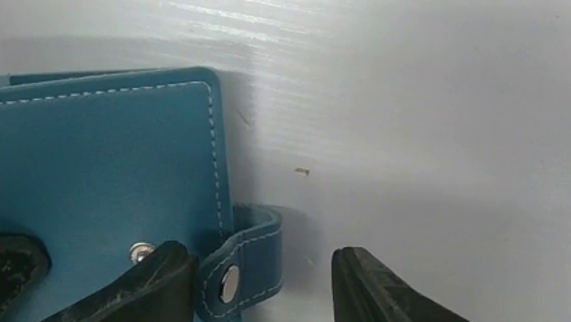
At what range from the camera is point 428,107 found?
157 millimetres

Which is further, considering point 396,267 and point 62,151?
point 396,267

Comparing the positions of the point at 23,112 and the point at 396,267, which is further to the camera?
the point at 396,267

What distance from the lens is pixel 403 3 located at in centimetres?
15.1

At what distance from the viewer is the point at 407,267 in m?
0.171

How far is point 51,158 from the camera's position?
0.149 metres

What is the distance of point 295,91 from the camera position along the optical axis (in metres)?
0.161

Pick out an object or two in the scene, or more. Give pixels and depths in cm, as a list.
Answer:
- teal card holder (74, 158): 14.9 cm

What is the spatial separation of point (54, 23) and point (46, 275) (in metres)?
0.074

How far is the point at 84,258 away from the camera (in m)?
0.159

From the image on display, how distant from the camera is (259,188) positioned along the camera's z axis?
0.560ft

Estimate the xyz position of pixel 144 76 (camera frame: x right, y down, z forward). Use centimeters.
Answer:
(-3.6, -2.2, 14.6)

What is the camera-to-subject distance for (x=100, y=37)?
0.166 m

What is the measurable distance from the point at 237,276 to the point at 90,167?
5.0 cm

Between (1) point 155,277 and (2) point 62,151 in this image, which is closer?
(1) point 155,277

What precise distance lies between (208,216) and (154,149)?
24 millimetres

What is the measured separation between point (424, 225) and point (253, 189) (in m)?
0.052

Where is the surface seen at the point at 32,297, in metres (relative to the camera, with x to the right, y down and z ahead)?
(-0.074, 0.040, 0.162)
